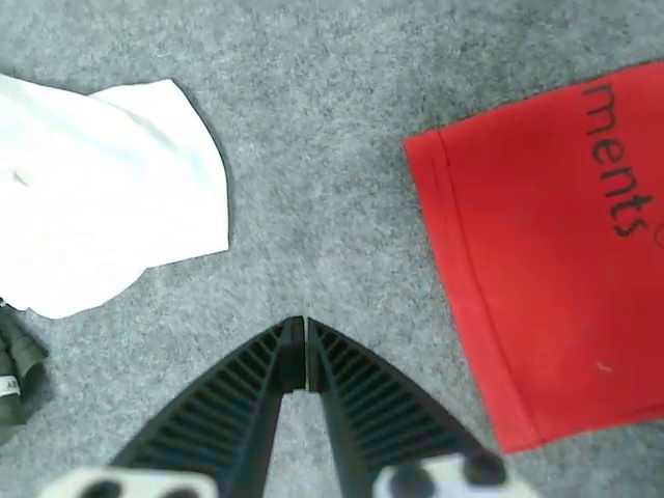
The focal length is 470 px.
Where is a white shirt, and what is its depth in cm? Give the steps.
Location: (104, 196)
Opposite edges: (114, 87), (114, 296)
Size in pixels = 296 - 87 = 209 px
Physical size ≈ 11.2 cm
Distance from the camera = focal length * physical size / size in pixels = 470 * 11.2 / 209 = 25.2 cm
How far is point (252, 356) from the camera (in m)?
0.113
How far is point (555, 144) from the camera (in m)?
0.208
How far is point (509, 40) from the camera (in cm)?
21.8
